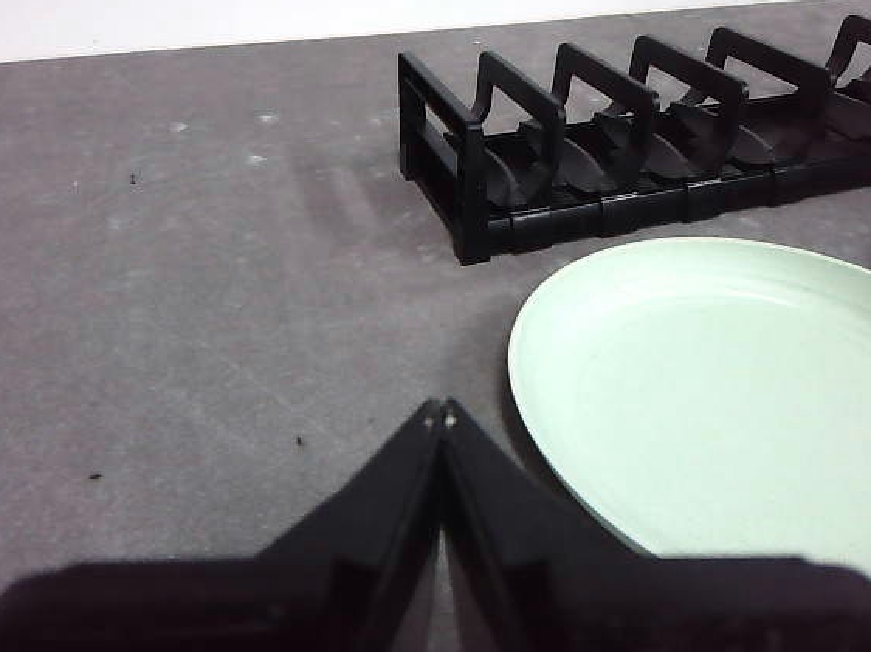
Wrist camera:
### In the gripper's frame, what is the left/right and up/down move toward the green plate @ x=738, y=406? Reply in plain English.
Go 4.7 in to the right and 2.9 in down.

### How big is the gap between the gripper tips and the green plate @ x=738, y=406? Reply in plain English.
My estimate: 7.5 in.

